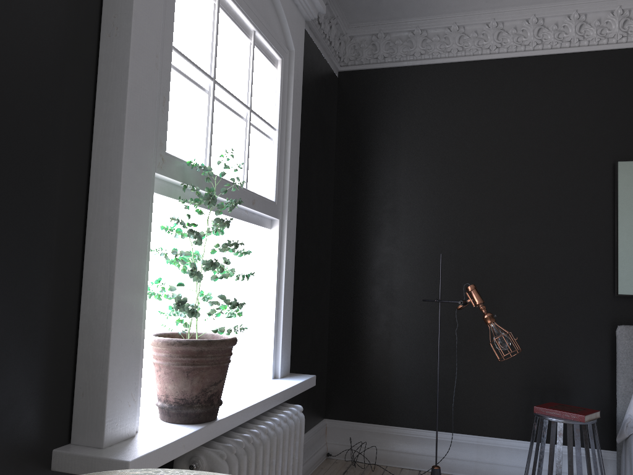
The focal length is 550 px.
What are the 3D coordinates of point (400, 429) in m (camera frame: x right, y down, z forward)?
(0.72, 1.55, 4.70)

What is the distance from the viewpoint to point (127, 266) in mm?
1932

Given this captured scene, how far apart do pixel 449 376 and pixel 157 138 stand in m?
3.39

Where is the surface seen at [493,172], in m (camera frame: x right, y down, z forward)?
(1.51, -0.65, 4.66)

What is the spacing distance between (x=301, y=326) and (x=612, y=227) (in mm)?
2591

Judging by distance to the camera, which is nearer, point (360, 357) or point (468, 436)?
point (468, 436)

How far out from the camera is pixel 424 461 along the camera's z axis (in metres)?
4.59

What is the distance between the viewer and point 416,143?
4874 millimetres

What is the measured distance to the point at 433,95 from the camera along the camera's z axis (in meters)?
4.87

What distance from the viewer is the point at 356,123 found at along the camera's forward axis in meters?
5.05

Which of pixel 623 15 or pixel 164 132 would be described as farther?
pixel 623 15

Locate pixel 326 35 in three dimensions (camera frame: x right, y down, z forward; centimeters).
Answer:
(8, -178, 458)

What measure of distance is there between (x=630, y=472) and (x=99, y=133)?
13.0 feet

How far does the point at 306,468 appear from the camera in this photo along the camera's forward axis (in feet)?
14.1

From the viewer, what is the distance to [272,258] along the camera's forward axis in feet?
11.3

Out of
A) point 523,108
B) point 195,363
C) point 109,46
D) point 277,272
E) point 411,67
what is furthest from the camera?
point 411,67

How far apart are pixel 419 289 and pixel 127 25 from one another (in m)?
3.42

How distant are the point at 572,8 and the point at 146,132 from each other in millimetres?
3990

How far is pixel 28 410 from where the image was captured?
5.57ft

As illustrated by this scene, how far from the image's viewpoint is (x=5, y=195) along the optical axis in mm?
1605

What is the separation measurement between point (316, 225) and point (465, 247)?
128cm

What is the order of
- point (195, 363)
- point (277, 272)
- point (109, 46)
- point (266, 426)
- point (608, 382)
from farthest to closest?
1. point (608, 382)
2. point (277, 272)
3. point (266, 426)
4. point (195, 363)
5. point (109, 46)

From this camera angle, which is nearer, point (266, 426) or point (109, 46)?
point (109, 46)
